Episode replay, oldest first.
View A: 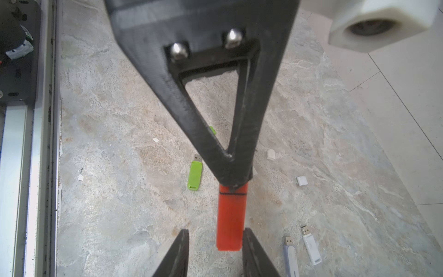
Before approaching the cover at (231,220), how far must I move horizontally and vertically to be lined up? The in-plane displacement between the gripper axis and the cover at (231,220) amounts to 0.9 cm right and 0.7 cm up.
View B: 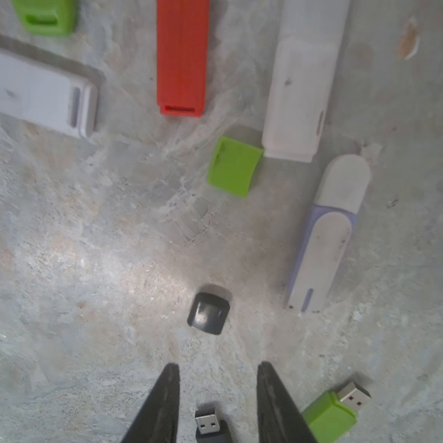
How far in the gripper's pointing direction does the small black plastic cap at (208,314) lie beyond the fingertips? Along the gripper's pointing direction, the small black plastic cap at (208,314) lies ahead of the fingertips by 3.1 cm.
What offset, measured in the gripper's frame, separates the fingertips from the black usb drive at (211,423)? I can touch the black usb drive at (211,423) with my fingertips by moving 0.5 cm left, 7.6 cm down and 2.5 cm forward.
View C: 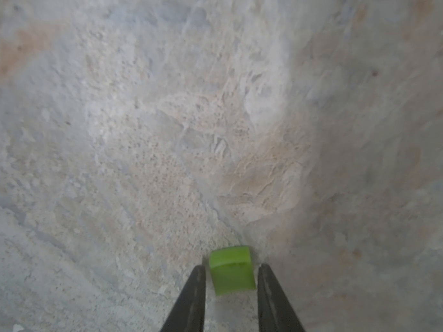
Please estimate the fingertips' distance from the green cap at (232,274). The distance from the fingertips to the green cap at (232,274) is 0.3 cm.
